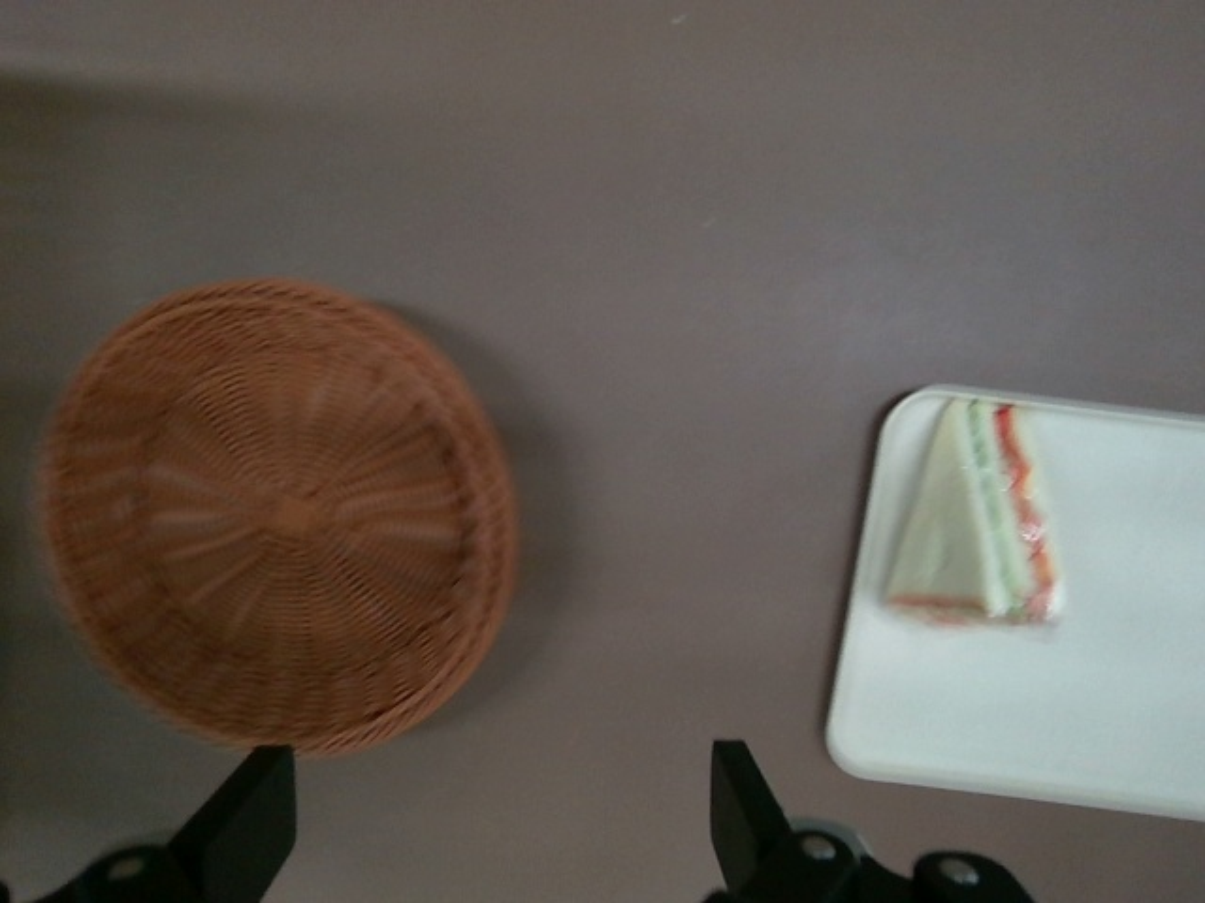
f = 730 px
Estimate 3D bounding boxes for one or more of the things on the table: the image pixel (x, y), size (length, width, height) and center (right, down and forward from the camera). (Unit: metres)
1. brown wicker basket: [273, 512], [0.280, 0.278, 0.059], [-0.193, 0.042, 0.459] m

